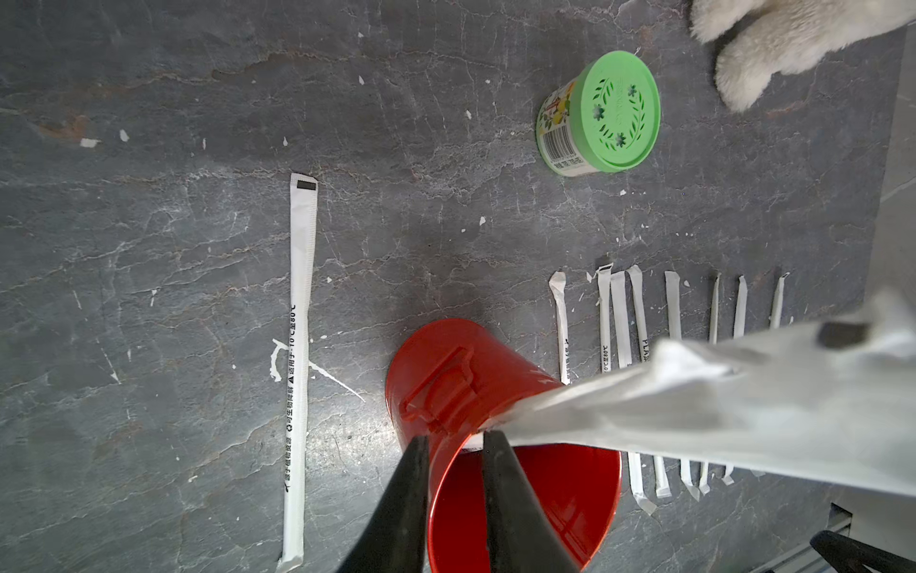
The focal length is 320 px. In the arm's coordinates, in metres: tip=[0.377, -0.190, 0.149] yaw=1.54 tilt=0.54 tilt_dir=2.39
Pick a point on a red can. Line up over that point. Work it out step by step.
Red can: at (456, 380)
Spot straight below the gripper: (384, 339)
Gap right in the image ≈ 0.019 m
Gap up in the image ≈ 0.002 m
Image right, in the arm's axes = (cos(yaw), sin(yaw)) = (cos(1.54), sin(1.54)) = (0.031, 1.000)
Image up, in the arm's axes = (-sin(yaw), cos(yaw)) = (-1.000, 0.031)
Move = gap right × image right + gap up × image up = 0.019 × (0.031, 1.000) + 0.002 × (-1.000, 0.031) = (-0.001, 0.019) m
Target = tip + move = (0.377, -0.190) + (-0.001, 0.019) = (0.376, -0.171) m
Distance to move = √((-0.001)² + 0.019²) = 0.019 m
Lined up to begin with (within 0.02 m)? 0.019 < 0.02, so yes
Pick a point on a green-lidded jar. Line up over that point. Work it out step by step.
Green-lidded jar: at (596, 130)
Spot straight below the gripper: (384, 339)
Gap right in the image ≈ 0.125 m
Gap up in the image ≈ 0.128 m
Image right, in the arm's axes = (cos(yaw), sin(yaw)) = (cos(1.54), sin(1.54)) = (0.031, 1.000)
Image up, in the arm's axes = (-sin(yaw), cos(yaw)) = (-1.000, 0.031)
Move = gap right × image right + gap up × image up = 0.125 × (0.031, 1.000) + 0.128 × (-1.000, 0.031) = (-0.124, 0.129) m
Target = tip + move = (0.377, -0.190) + (-0.124, 0.129) = (0.253, -0.061) m
Distance to move = √((-0.124)² + 0.129²) = 0.179 m
Lined up to begin with (within 0.02 m)? 0.179 ≥ 0.02, so no
